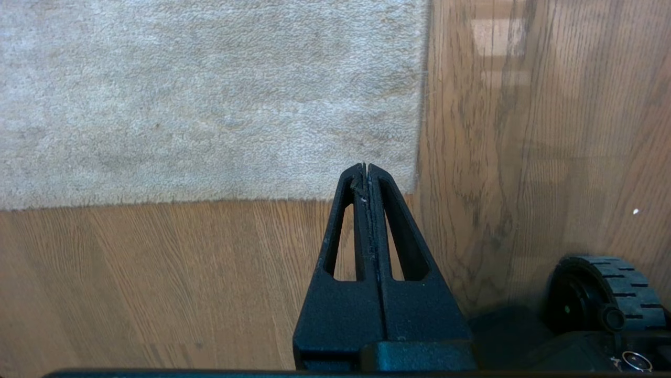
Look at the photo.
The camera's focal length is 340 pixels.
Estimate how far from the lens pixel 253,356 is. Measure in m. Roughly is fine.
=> 0.62 m
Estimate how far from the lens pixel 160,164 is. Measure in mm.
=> 470 mm
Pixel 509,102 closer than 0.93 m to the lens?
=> yes
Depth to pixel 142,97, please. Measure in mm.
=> 434 mm
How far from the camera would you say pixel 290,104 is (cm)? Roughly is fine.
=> 43 cm
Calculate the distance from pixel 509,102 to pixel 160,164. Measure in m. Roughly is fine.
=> 0.47 m
